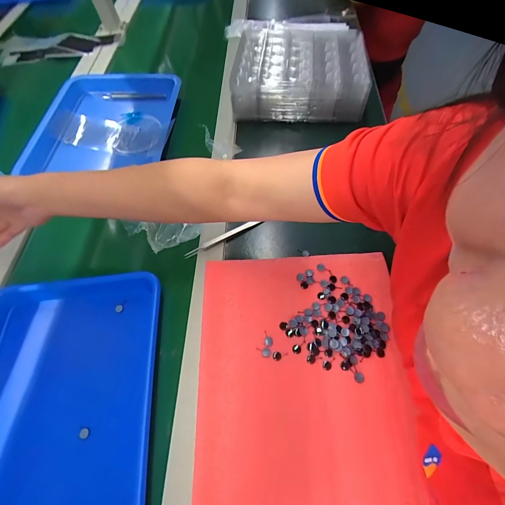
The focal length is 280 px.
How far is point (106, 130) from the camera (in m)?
0.572
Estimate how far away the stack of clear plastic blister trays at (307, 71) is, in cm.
58.8
